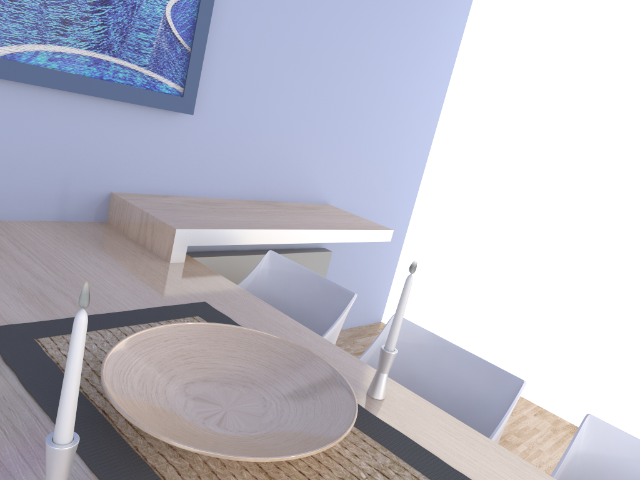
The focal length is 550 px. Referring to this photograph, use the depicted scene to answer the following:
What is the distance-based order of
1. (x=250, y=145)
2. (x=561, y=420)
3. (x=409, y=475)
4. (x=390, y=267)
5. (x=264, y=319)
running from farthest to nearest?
(x=390, y=267) → (x=561, y=420) → (x=250, y=145) → (x=264, y=319) → (x=409, y=475)

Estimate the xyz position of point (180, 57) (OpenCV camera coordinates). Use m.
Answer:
(-0.53, -0.69, 2.10)

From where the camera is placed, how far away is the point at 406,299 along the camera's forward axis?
127 cm

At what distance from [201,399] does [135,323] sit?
374 mm

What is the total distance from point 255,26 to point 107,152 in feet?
2.76

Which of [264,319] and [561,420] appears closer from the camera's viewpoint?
[264,319]

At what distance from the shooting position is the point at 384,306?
3.93 metres

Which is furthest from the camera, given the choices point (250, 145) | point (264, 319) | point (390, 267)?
point (390, 267)

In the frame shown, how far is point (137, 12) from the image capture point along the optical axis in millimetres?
1928

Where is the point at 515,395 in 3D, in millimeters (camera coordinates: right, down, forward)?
(511, 405, 1447)

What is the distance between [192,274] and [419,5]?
2.16 meters

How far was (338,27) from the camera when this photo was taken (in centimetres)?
273

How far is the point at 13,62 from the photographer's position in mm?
1702

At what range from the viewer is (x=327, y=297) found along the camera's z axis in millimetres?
1941

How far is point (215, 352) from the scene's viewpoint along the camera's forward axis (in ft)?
4.08

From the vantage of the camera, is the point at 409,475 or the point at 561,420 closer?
the point at 409,475

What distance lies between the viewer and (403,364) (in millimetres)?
1699

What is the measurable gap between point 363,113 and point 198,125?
108 cm

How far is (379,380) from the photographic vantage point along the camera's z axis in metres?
1.31

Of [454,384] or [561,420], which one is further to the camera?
[561,420]

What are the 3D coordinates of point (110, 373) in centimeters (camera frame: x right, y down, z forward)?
(-38, 24, 101)

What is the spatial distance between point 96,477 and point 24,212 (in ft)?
4.49

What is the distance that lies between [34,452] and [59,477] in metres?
0.18
